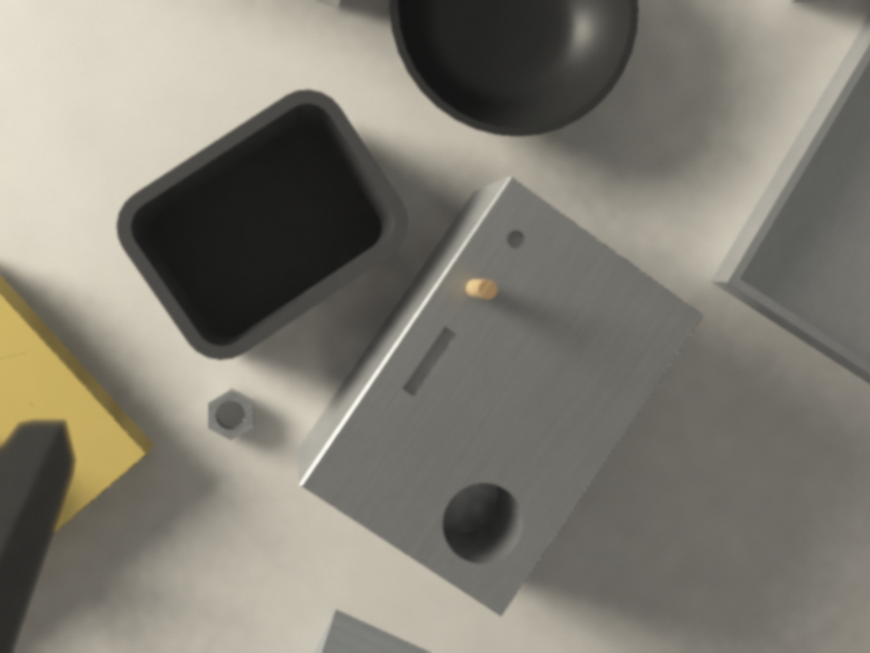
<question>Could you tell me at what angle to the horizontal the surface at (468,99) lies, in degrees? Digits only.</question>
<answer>48</answer>
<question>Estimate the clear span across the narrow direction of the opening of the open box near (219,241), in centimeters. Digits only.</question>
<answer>5</answer>
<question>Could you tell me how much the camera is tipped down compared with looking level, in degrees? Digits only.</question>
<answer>81</answer>
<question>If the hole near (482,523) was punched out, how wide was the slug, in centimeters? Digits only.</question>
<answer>3</answer>
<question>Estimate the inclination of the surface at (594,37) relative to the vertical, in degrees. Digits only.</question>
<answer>38</answer>
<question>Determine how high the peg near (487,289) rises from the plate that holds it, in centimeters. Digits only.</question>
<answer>2</answer>
